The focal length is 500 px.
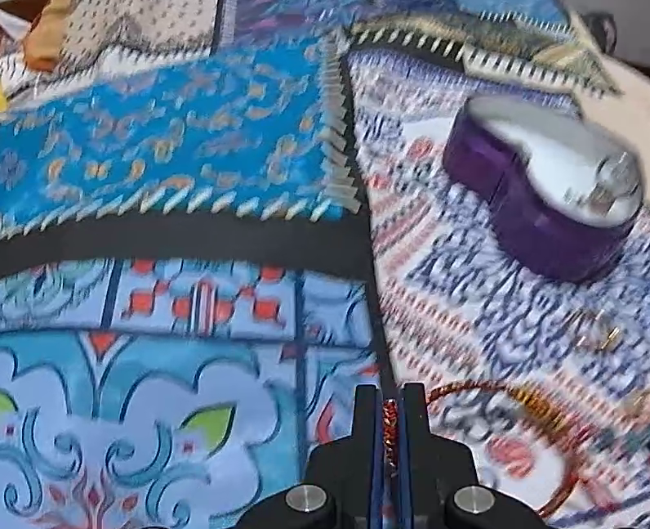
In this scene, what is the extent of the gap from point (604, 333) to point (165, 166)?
209 mm

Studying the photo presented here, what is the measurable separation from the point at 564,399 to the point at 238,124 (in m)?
0.212

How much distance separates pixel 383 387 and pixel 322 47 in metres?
0.257

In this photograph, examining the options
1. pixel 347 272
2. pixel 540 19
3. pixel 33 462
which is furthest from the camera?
pixel 540 19

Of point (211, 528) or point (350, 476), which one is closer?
point (350, 476)

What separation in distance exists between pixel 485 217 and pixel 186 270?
0.131m

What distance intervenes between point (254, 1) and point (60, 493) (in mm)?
576

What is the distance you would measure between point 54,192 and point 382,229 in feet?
0.524

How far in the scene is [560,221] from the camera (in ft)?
0.583

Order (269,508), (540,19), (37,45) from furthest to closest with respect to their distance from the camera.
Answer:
(540,19) → (37,45) → (269,508)

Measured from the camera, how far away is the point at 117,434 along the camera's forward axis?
0.464 ft

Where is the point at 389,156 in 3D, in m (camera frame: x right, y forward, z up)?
(0.032, 0.255, 0.056)

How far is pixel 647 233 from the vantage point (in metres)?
0.223

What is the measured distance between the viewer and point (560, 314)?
183mm

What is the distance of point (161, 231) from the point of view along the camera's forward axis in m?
0.188

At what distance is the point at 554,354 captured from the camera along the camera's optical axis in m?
0.171

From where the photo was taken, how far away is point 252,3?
0.549 metres

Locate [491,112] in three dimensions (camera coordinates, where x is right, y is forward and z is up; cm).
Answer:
(8.0, 22.9, 7.5)

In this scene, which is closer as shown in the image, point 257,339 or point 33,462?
point 33,462

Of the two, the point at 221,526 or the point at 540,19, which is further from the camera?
the point at 540,19

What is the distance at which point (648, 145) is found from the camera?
12.12 inches

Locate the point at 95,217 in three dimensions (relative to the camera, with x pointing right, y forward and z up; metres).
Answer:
(-0.097, 0.195, 0.020)

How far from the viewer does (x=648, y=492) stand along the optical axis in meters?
0.128
